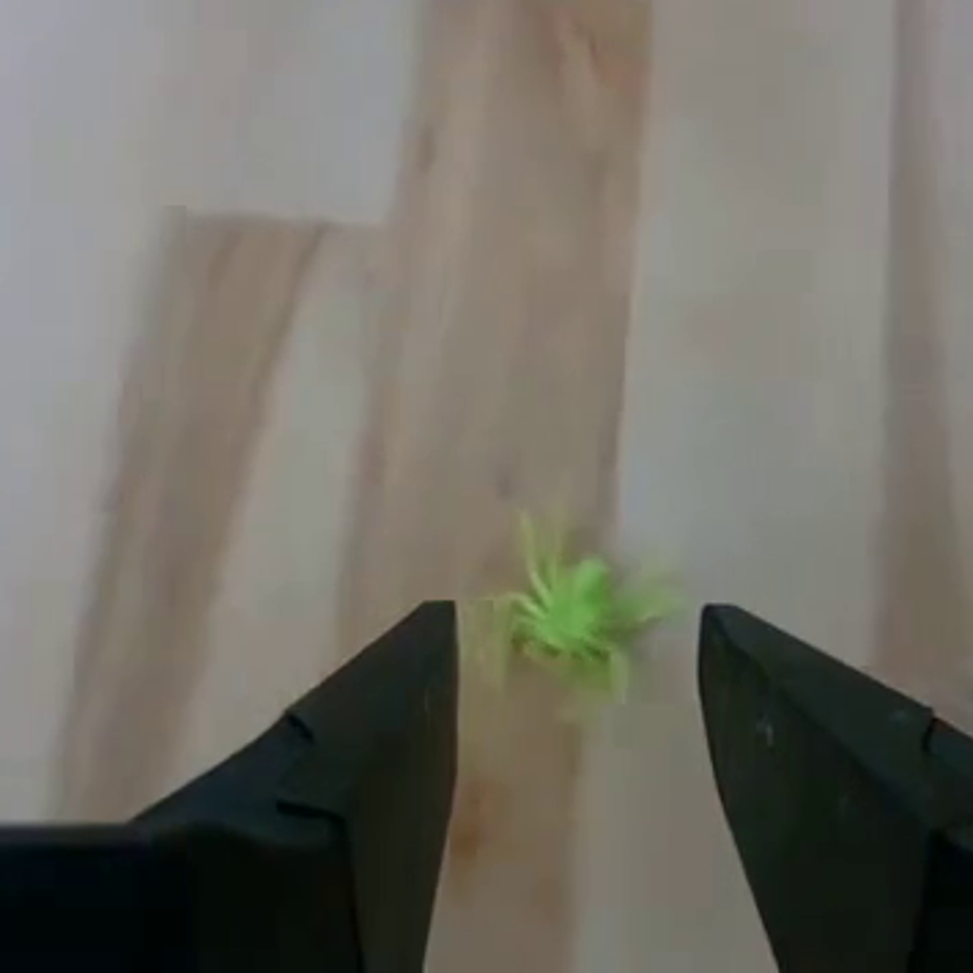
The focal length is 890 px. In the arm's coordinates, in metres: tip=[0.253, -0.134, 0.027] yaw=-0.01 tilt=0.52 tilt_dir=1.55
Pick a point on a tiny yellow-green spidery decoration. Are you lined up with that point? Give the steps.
Tiny yellow-green spidery decoration: pixel (576, 618)
Going straight down, the gripper lands at: (562, 643)
Offset right in the image ≈ 0.003 m
Offset up in the image ≈ 0.004 m
Image right, in the arm's axes = (cos(yaw), sin(yaw)) = (cos(-0.01), sin(-0.01)) = (1.000, -0.010)
Image up, in the arm's axes = (-sin(yaw), cos(yaw)) = (0.010, 1.000)
Move = offset right × image right + offset up × image up = 0.003 × (1.000, -0.010) + 0.004 × (0.010, 1.000) = (0.003, 0.004) m
New position = tip + move = (0.253, -0.134) + (0.003, 0.004) = (0.256, -0.130) m
Length of the move = √(0.003² + 0.004²) = 0.005 m
Lined up (within 0.02 m)? 0.005 < 0.02, so yes
